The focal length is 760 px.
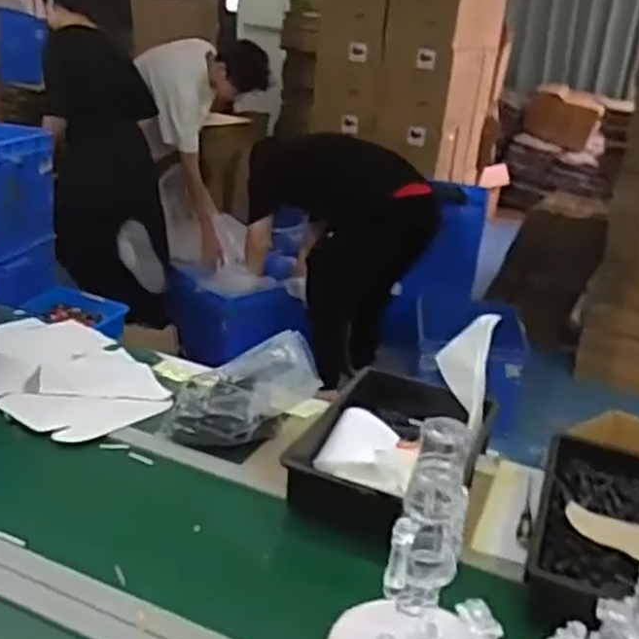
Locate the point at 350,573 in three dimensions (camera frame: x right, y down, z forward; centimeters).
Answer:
(4.7, 38.2, 115.3)

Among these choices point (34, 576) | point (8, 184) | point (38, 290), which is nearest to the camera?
point (34, 576)

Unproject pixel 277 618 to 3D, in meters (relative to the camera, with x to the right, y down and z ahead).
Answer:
(-0.071, 0.505, 1.296)

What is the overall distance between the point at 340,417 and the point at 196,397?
0.852ft

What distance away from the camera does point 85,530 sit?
4.272 feet

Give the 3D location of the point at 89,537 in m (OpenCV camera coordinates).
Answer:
(-0.391, 0.371, 1.300)

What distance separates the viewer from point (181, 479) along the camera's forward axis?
132.5 centimetres

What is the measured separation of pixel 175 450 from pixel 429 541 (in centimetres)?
61.6

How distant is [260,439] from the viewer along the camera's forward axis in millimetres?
1333

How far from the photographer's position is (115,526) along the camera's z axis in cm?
130.7

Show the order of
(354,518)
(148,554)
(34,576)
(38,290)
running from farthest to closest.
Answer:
(38,290), (148,554), (354,518), (34,576)

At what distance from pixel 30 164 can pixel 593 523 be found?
187.8 cm

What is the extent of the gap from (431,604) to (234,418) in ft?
1.78

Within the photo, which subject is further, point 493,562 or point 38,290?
point 38,290

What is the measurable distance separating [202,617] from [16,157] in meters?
1.50

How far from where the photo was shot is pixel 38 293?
2422 mm

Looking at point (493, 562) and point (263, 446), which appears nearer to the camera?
point (493, 562)

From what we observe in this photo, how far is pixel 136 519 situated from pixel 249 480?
8.01 inches

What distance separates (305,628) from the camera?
1.19 meters

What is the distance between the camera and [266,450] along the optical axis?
1332 mm

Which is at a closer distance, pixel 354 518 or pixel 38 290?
pixel 354 518

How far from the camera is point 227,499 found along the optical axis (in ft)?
4.36

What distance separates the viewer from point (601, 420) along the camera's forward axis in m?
2.13
